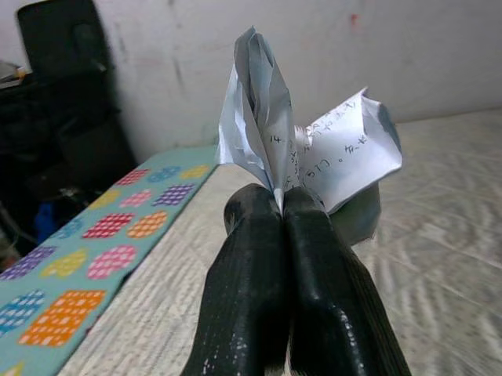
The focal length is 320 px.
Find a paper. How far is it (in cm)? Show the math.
Location: (337, 156)
Opposite edges: (226, 96), (377, 180)
Span in pixels = sqrt((377 - 226)^2 + (180 - 96)^2) = 173 px
Actual span: about 6.3 cm
Depth = focal length * actual span / span in pixels = 320 * 6.3 / 173 = 11.7 cm
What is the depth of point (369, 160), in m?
0.120
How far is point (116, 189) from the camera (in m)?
1.237
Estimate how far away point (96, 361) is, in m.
0.551
